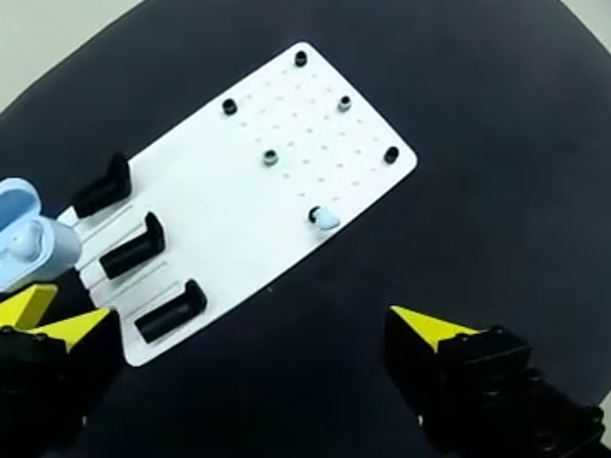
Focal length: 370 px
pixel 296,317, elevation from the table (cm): 0
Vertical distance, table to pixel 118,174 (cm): 3
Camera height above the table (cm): 28
